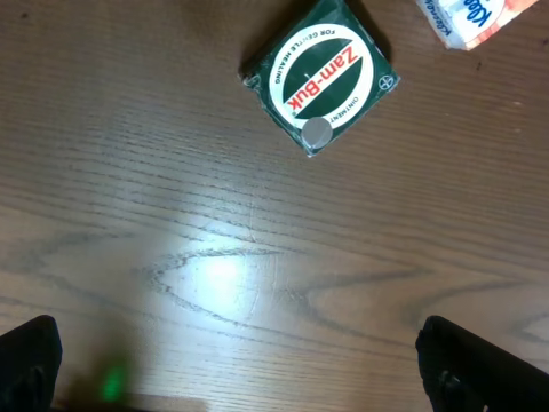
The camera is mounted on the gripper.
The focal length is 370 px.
Query: How close are the fingertips to the green Zam-Buk tin at [320, 79], distance-wise?
Result: approximately 15cm
